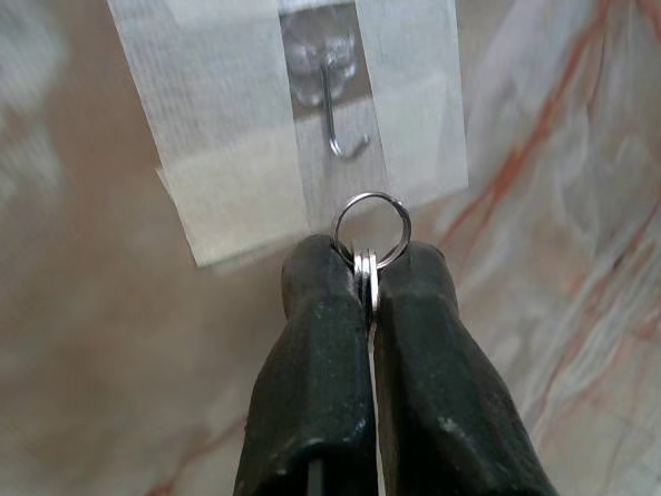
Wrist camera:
Operator: What's the distance from my viewpoint to the spot at (104, 216)? Give it in cm.
Robot: 10.5 cm
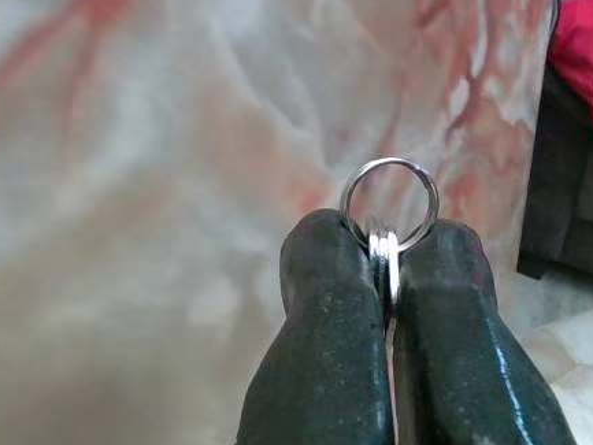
Operator: What's the distance from my viewpoint to the spot at (233, 129)? Give it in cm.
Robot: 19.1 cm
